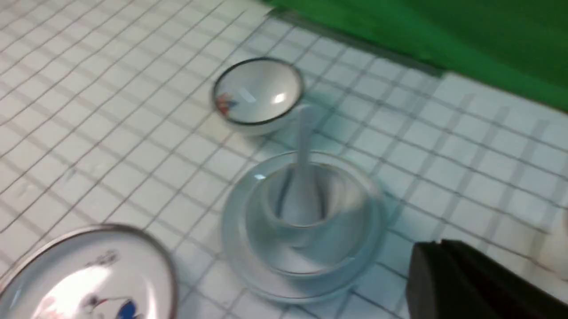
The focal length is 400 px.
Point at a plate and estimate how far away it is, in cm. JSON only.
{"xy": [99, 275], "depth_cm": 42.9}
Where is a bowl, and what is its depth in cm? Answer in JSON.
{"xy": [257, 92], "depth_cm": 52.9}
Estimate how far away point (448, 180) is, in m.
0.479
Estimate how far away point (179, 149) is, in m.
0.528
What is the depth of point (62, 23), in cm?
70.1
